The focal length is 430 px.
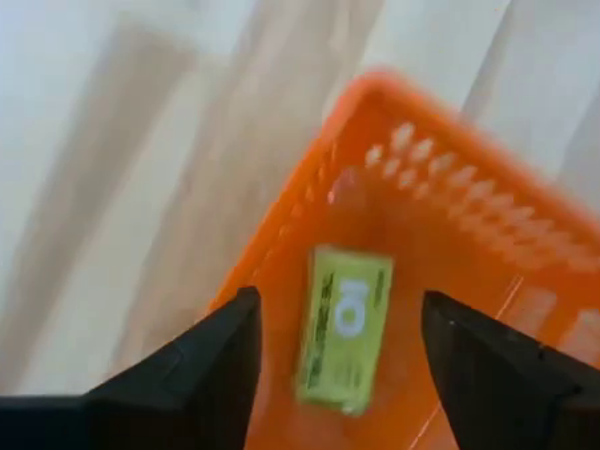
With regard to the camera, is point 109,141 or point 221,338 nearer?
point 221,338

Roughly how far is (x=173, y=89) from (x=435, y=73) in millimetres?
103

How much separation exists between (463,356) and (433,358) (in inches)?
0.62

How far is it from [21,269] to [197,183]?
0.068m

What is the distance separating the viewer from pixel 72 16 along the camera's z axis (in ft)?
0.492

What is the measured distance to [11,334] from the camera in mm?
150

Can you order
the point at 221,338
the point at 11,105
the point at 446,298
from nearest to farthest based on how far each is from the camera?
the point at 221,338 → the point at 446,298 → the point at 11,105

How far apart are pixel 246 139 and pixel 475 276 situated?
10.5 centimetres

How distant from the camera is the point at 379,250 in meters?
0.168

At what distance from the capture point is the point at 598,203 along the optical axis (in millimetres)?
192

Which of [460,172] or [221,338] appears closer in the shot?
[221,338]

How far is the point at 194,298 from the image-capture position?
6.36 inches

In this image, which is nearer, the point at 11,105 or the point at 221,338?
the point at 221,338

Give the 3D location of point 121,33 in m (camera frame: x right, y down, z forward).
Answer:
(-0.063, -0.067, 0.153)

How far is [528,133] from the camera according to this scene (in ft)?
0.605

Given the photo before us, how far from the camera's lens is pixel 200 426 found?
0.203ft

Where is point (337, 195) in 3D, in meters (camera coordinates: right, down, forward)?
(0.014, -0.011, 0.165)

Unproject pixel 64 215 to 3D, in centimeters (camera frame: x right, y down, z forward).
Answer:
(-8.3, -0.3, 15.2)

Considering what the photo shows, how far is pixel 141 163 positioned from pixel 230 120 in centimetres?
3.6

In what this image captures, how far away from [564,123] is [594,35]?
0.041 meters

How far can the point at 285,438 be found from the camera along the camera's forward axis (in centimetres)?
16.6

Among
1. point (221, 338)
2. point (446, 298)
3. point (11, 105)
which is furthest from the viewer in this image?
point (11, 105)

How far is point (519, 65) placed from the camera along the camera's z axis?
182mm
